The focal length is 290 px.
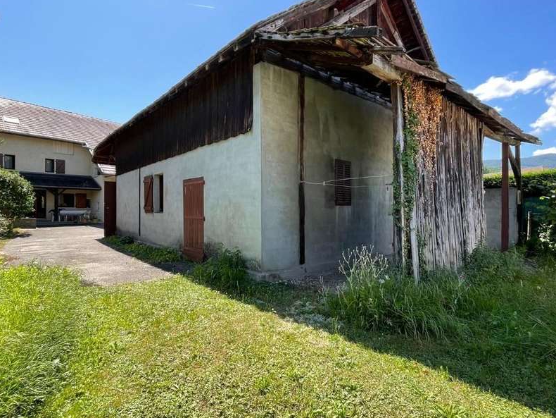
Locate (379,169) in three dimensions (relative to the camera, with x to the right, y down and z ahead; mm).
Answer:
(2844, -1115, 8295)

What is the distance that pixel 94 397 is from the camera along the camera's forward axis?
7.46 ft

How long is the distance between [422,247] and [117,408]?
4.60m

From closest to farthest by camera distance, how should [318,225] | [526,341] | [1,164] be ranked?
[526,341] → [318,225] → [1,164]

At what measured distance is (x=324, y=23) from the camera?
6480 millimetres

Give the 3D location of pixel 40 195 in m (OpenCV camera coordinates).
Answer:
(-17.07, -0.98, 20.56)

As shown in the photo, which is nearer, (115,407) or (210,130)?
(115,407)

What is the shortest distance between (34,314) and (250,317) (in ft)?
8.35

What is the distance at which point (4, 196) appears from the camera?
1271cm

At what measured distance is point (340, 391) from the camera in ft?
7.82

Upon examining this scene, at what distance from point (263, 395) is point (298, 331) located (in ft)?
4.12

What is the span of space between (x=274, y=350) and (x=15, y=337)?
7.94ft

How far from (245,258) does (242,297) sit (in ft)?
4.07

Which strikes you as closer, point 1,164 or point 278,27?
point 278,27

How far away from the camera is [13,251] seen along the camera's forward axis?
8724 mm

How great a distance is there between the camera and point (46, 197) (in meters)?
20.9

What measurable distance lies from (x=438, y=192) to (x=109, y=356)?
579 centimetres

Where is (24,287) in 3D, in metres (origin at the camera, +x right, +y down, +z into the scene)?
(-3.81, 1.17, 4.30)

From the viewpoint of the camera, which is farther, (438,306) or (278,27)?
(278,27)

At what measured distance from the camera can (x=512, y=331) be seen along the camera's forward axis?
3.35 m

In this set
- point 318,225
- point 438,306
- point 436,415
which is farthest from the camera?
point 318,225

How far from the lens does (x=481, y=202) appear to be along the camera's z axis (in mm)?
7574

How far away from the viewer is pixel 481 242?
717 centimetres
